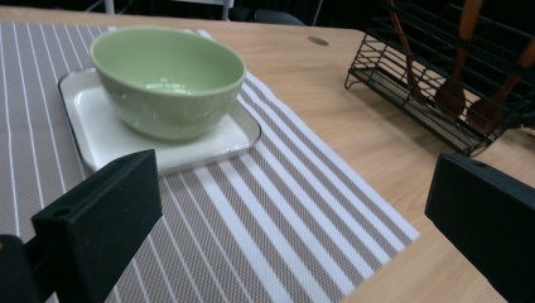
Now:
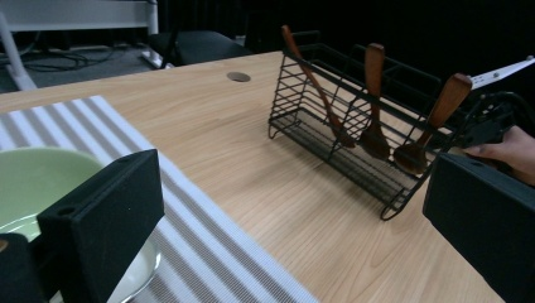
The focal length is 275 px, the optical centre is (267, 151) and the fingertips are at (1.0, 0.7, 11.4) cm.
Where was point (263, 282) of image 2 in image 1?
[339, 176]
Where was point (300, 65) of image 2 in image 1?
[394, 13]
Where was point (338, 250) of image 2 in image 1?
[403, 175]
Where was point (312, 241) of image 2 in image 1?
[380, 163]
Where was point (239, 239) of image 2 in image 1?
[319, 145]
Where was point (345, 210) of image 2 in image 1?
[411, 151]
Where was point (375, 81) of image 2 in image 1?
[471, 22]
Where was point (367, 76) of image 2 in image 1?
[463, 17]
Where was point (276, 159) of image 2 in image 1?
[351, 103]
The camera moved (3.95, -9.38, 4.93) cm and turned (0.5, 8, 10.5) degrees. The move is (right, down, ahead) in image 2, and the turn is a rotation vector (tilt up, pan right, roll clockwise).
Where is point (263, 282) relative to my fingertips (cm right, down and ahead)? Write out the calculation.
Match in image 1: (339, 176)
Lens distortion: small
Without the rotation = (339, 176) rotated by (-0.5, -8, -10.5) degrees = (303, 168)
Disparity in y = 168 - 282 = -114 px
Pixels from centre = 168 - 151 = 17 px
Depth = (focal length · move down - pixels from centre · move ahead) / disparity = (275 · (-9.38) - 17 · 4.93) / (-114) = (-2579.5 - 83.81) / (-114) = -2663.31 / (-114) = 23.4 cm
Right of the camera = (x - centre x) · depth / focal length = (263 - 267) · 23.4 / 275 = -0.3 cm
Down from the camera = (y - centre y) · depth / focal length = (282 - 151) · 23.4 / 275 = 11.1 cm
From the fingertips = (right, down, depth) - fingertips = (-0.3, 11.1, 23.4) - (1.0, 0.7, 11.4) = (-1.3, 10.4, 12.0) cm
Between the fingers? no
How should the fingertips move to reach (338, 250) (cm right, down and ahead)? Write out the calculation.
Match in image 1: (403, 175)
Lens distortion: small
Without the rotation = (403, 175) rotated by (-0.5, -8, -10.5) degrees = (360, 156)
Disparity in y = 156 - 250 = -94 px
Pixels from centre = 156 - 151 = 5 px
Depth = (focal length · move down - pixels from centre · move ahead) / disparity = (275 · (-9.38) - 5 · 4.93) / (-94) = (-2579.5 - 24.65) / (-94) = -2604.15 / (-94) = 27.7 cm
Right of the camera = (x - centre x) · depth / focal length = (338 - 267) · 27.7 / 275 = 7.2 cm
Down from the camera = (y - centre y) · depth / focal length = (250 - 151) · 27.7 / 275 = 10.0 cm
From the fingertips = (right, down, depth) - fingertips = (7.2, 10.0, 27.7) - (1.0, 0.7, 11.4) = (6.2, 9.3, 16.3) cm
Between the fingers? no
